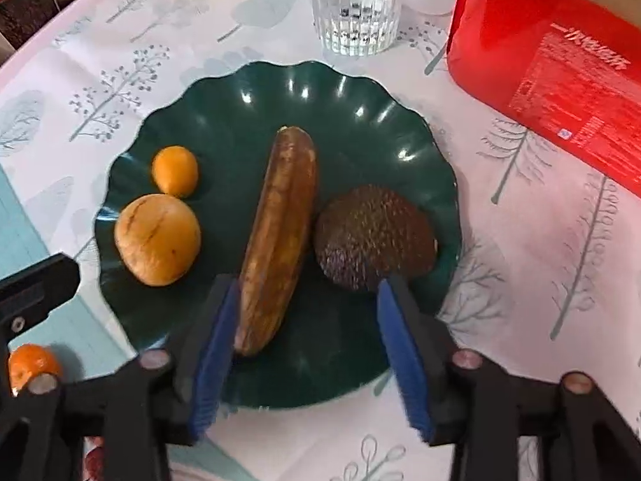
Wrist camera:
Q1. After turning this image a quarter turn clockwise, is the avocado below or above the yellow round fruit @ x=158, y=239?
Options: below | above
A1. below

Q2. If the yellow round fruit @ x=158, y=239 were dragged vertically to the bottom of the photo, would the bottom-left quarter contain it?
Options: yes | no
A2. yes

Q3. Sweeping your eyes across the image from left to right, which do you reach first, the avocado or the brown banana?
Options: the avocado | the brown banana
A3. the brown banana

